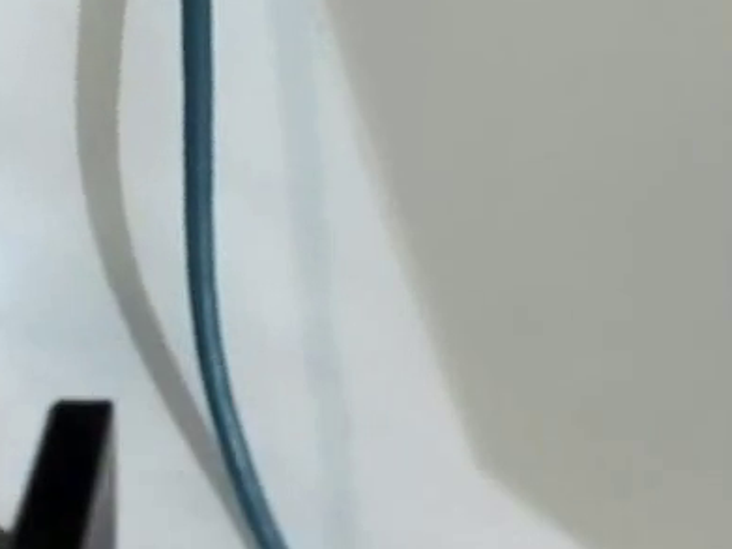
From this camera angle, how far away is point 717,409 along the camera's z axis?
436 mm

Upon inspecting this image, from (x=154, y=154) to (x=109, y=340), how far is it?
6.5 cm

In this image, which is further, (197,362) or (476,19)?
(197,362)

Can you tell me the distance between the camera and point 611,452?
17.45 inches

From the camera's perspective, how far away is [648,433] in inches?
17.33

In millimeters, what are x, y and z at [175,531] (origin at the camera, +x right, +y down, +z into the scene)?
(-65, 87, 458)

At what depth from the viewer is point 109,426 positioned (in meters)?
0.15

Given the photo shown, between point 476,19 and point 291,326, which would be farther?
point 291,326

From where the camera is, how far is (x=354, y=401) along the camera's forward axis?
0.44 meters

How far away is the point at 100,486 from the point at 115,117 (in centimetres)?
27.1

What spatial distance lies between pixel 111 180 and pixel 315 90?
0.07 meters

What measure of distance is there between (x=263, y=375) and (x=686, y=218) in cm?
13.5

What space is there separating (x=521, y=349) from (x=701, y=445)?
66mm

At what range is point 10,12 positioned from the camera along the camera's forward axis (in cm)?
38.1

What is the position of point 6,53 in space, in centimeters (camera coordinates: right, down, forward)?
(-10.3, -6.3, 38.6)

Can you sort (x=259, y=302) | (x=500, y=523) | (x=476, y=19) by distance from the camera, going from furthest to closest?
(x=500, y=523) → (x=259, y=302) → (x=476, y=19)

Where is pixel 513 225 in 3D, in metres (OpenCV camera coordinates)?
(0.042, -0.014, 0.408)

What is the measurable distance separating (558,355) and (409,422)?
52 millimetres

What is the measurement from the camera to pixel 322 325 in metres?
0.42

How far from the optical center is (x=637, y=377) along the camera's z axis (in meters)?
0.43

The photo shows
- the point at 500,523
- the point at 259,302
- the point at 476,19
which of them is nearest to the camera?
the point at 476,19

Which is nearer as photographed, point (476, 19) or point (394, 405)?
point (476, 19)

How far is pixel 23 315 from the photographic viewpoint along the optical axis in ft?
1.39
